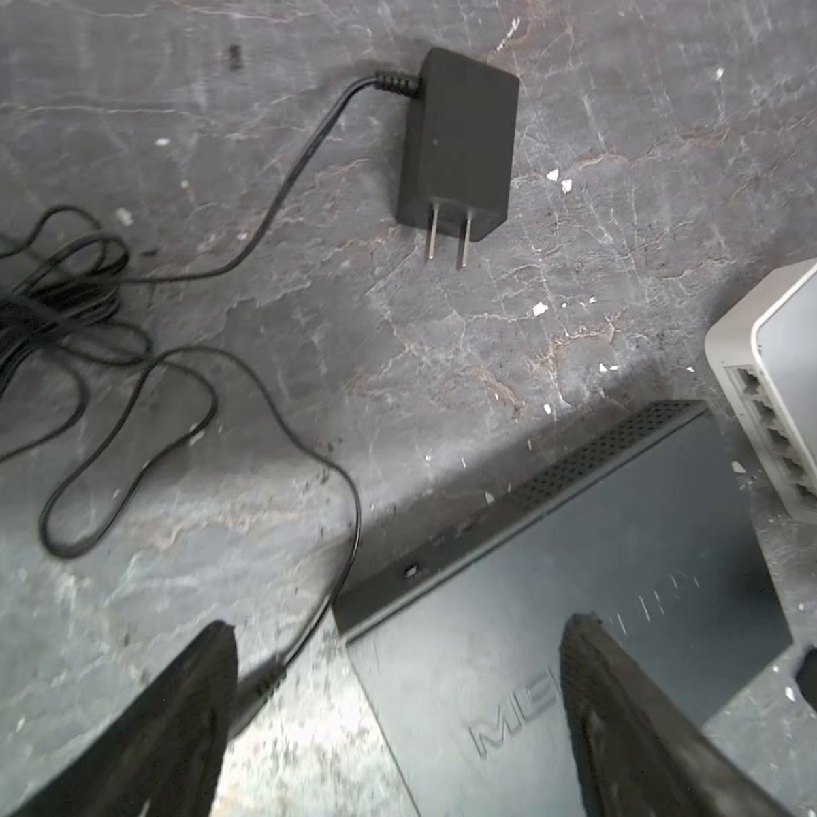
<question>Trimming the image upward from its lower edge, which of the plug at x=261, y=683 or the power adapter at x=455, y=141 is the last to be trimmed off?</question>
<answer>the power adapter</answer>
<question>In a top-to-bottom list of what's in the photo, would the power adapter at x=455, y=141 be placed ahead of the plug at x=261, y=683?</question>
<answer>yes</answer>
<question>Would the plug at x=261, y=683 survive a crop that discards everything to the left of the gripper?</question>
<answer>no</answer>
<question>Which side of the plug at x=261, y=683 do I put my fingers on to slide it closer to the gripper, right or left, in the camera view?</question>
<answer>left</answer>
